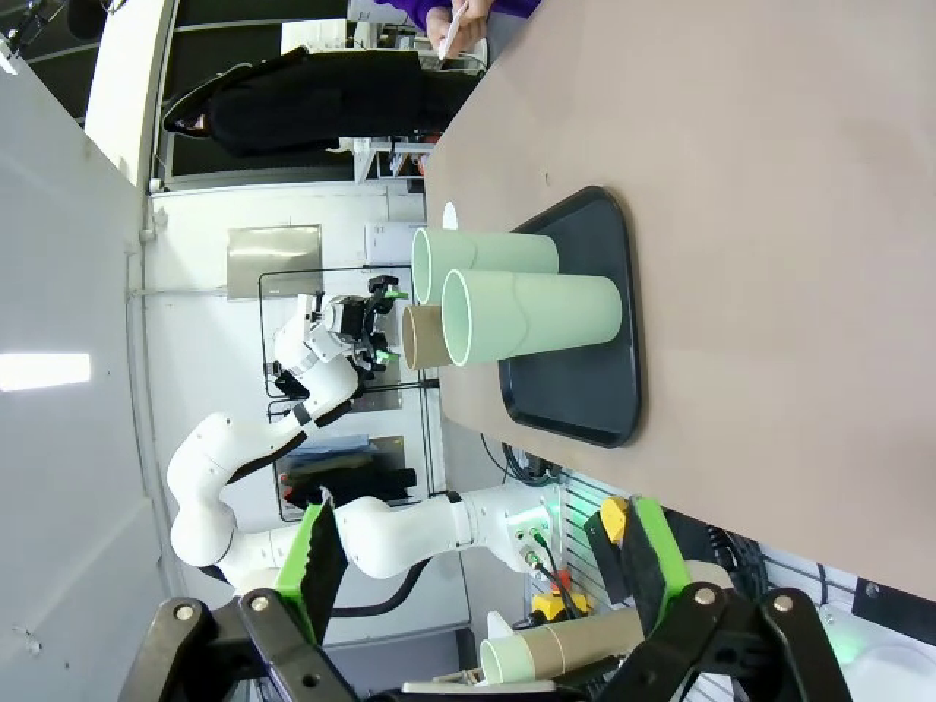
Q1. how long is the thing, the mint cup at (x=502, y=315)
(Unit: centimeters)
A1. 17.3 cm

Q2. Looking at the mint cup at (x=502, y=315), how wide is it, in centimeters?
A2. 7.1 cm

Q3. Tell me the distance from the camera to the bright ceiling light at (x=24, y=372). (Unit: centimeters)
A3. 195.1 cm

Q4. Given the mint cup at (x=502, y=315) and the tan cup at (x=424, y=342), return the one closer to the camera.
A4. The mint cup

